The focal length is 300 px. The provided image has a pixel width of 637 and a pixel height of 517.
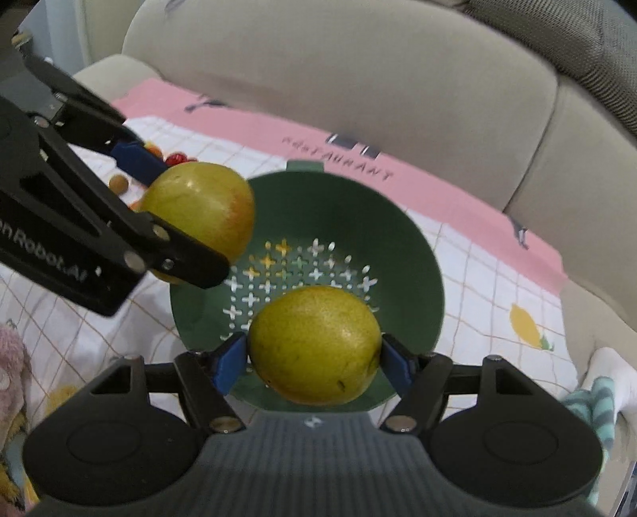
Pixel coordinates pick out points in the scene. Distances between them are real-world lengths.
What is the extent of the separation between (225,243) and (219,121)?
1.308ft

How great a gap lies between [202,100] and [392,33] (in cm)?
37.5

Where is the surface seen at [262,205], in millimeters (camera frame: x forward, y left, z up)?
(258, 46, 56)

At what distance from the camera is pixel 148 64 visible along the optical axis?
513mm

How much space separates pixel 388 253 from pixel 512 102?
34.1cm

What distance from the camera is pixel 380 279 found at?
0.278 metres

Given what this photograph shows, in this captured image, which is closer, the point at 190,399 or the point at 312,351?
the point at 190,399

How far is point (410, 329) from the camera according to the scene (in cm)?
22.3

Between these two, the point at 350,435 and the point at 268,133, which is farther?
the point at 268,133

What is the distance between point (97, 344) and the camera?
22.2 cm

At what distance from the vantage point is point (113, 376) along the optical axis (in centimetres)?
6.8

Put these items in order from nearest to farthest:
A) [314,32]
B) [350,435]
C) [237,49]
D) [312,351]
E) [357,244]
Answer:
1. [350,435]
2. [312,351]
3. [357,244]
4. [314,32]
5. [237,49]

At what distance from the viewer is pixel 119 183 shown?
12.42 inches

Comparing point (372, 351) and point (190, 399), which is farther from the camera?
point (372, 351)

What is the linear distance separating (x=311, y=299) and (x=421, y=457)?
0.087 meters

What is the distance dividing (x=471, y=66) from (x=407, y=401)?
0.476 meters

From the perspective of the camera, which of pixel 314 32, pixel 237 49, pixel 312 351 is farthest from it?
pixel 237 49

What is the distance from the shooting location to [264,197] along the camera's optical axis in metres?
0.254

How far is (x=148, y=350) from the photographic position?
0.228 meters

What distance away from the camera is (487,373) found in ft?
0.253

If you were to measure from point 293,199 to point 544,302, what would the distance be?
1.182ft

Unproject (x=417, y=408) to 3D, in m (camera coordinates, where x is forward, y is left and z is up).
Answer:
(0.063, -0.025, -0.034)

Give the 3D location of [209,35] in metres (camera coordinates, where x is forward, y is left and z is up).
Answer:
(0.432, 0.210, 0.465)
